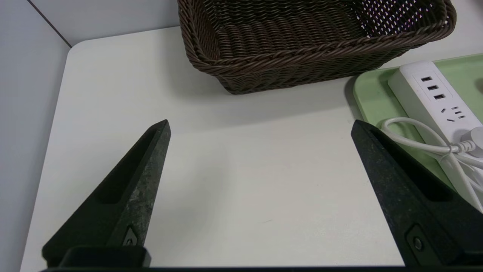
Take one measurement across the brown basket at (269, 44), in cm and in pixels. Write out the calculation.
Actual size ≈ 25.5 cm
Opposite edges: (185, 47), (417, 47)
Size in the image = 417 - 185 = 232 px
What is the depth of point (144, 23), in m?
0.410
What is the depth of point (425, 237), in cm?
7.0
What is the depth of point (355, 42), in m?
0.255
